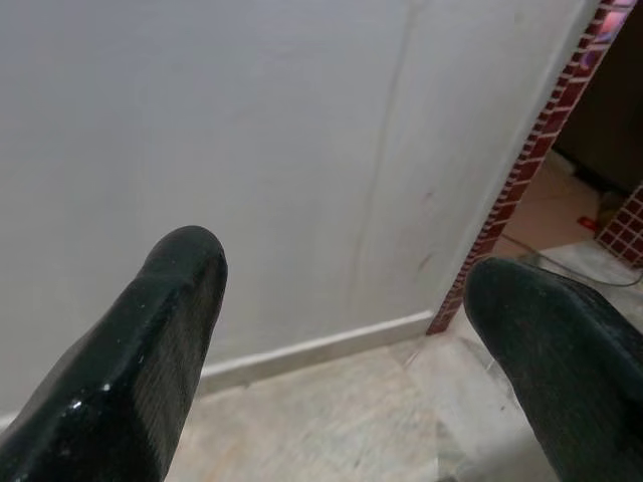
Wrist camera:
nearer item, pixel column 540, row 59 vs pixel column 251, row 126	pixel column 251, row 126
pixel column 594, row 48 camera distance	0.647 m
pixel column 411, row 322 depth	1.033 m
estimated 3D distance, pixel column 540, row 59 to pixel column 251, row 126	0.479 m
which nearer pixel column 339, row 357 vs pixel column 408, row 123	pixel column 408, row 123
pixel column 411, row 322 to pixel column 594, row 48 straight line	0.674 m
